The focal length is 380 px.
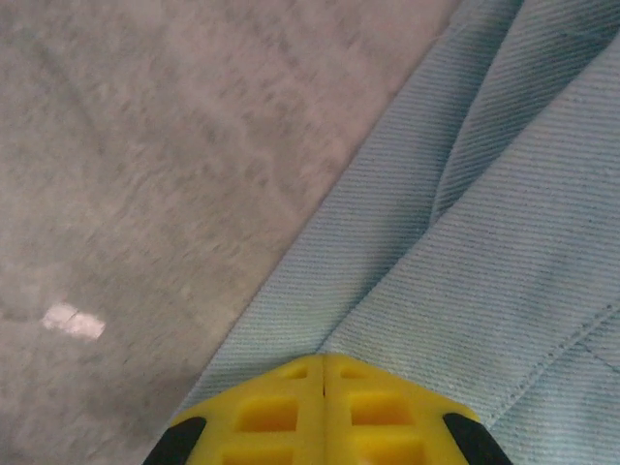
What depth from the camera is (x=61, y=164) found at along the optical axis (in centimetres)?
7.5

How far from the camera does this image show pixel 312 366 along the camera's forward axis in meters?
0.083

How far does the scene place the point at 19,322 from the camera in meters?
0.078

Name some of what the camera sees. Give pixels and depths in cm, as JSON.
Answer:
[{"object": "hem there", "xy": [341, 327], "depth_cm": 8.7}, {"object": "trousers", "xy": [484, 243], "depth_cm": 8.1}]

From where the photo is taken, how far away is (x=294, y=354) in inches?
3.53

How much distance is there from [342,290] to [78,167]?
0.201 ft

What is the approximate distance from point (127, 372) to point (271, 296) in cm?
3.6

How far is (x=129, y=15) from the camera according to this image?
0.074 m

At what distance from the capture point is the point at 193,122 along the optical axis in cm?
7.9

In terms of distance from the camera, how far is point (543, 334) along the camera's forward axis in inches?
3.15

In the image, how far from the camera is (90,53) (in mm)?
73

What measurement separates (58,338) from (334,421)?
0.062 m

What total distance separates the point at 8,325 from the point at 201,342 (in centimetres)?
3.9

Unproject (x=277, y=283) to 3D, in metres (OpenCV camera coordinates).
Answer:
(-0.009, 0.012, 0.088)

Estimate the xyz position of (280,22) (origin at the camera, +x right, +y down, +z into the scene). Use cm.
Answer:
(-0.7, -4.5, 8.0)
